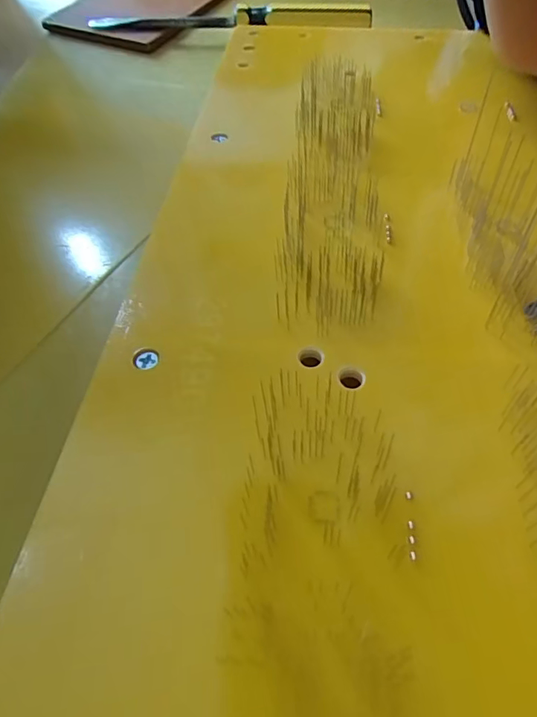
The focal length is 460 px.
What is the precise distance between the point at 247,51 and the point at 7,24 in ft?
0.719

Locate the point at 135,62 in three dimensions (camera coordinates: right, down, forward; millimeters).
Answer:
(-78, -177, 279)

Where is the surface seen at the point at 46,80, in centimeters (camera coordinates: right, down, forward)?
(-12.5, -16.0, 27.1)

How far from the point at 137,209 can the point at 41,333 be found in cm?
7.8

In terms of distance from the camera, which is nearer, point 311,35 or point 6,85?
point 311,35

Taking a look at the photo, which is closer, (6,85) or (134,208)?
(134,208)

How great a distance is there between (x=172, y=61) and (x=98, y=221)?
0.392 feet

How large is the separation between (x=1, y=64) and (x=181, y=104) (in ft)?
0.404

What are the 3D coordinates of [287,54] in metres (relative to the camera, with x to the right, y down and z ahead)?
(0.009, -0.139, 0.207)

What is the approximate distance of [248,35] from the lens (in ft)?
0.692

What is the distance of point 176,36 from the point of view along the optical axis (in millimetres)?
287

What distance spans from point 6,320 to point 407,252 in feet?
0.642

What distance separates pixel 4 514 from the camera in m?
0.138

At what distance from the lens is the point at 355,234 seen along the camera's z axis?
4.92 inches

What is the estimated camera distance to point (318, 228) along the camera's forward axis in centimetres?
12.7

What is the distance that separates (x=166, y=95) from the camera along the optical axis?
26.0cm

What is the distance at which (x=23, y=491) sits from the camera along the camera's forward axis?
0.141 metres

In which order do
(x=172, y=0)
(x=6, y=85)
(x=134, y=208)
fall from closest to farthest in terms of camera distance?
(x=134, y=208) → (x=6, y=85) → (x=172, y=0)

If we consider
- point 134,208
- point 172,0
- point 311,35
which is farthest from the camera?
point 172,0

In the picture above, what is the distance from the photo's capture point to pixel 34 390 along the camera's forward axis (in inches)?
6.19

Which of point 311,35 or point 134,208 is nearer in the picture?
point 311,35

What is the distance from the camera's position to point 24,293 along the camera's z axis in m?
0.236

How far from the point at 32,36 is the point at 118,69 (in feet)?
0.258
